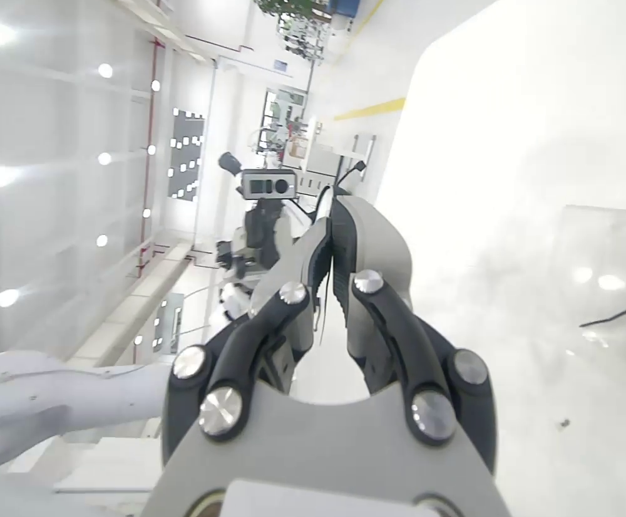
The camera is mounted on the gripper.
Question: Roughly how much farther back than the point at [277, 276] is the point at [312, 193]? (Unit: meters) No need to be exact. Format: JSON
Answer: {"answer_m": 3.8}

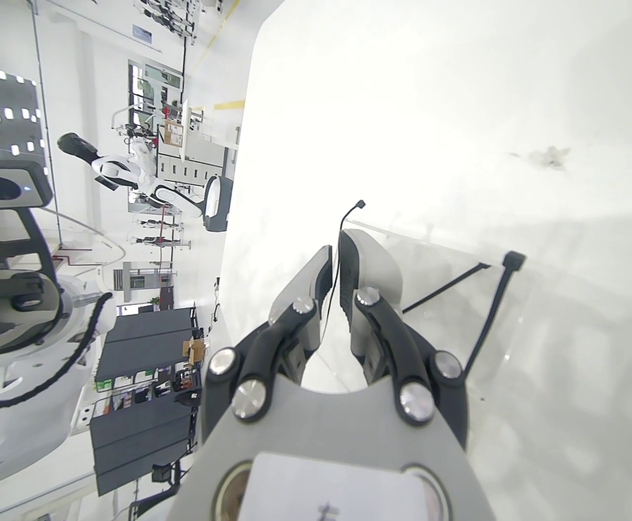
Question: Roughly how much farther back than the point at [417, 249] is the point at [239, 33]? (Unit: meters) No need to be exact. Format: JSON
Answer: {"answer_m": 2.8}

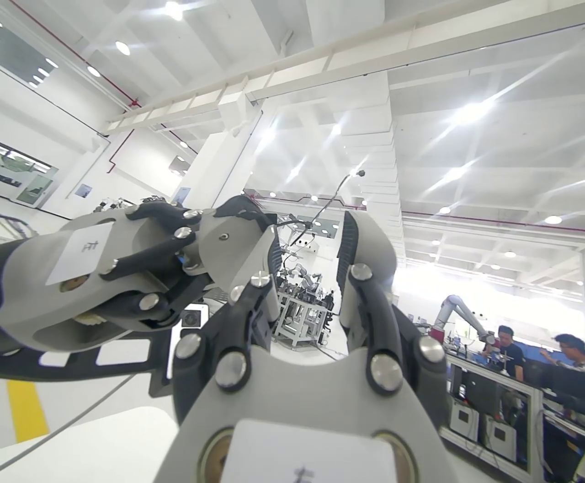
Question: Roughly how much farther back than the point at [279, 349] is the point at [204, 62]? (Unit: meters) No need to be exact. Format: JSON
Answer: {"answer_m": 1.2}

